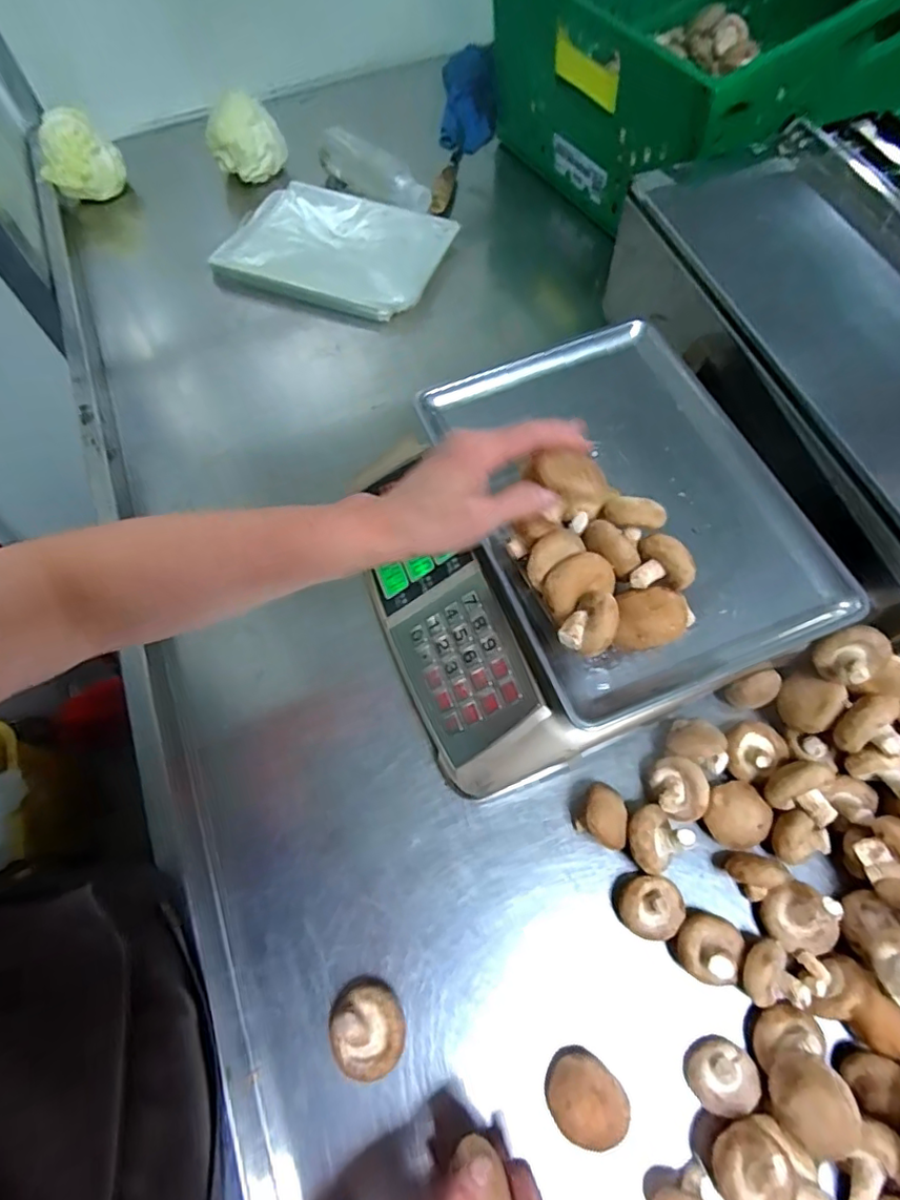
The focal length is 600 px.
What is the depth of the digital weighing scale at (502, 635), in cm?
52.8
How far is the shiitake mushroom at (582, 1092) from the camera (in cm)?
39.6
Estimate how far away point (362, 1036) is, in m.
0.388
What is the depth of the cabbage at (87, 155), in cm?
82.1
